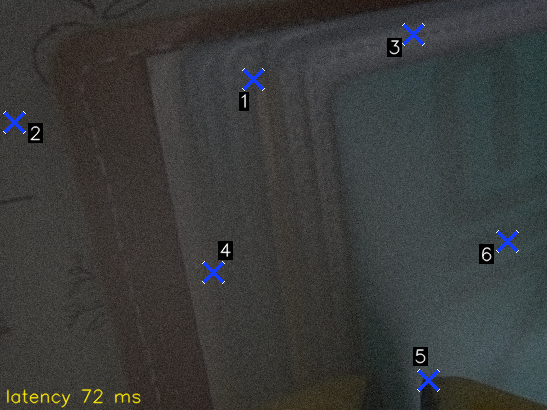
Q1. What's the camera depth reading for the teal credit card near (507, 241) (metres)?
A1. ~0.096 m

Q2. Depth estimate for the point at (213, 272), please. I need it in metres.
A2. ~0.085 m

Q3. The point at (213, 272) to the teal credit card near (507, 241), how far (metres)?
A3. ~0.042 m

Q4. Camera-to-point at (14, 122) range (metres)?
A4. ~0.079 m

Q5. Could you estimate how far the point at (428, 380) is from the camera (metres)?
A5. ~0.087 m

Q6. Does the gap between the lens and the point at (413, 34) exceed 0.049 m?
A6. Yes

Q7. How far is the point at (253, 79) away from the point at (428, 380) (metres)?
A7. ~0.043 m

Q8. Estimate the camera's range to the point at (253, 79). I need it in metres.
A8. ~0.078 m

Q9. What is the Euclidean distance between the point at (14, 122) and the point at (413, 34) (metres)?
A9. ~0.046 m

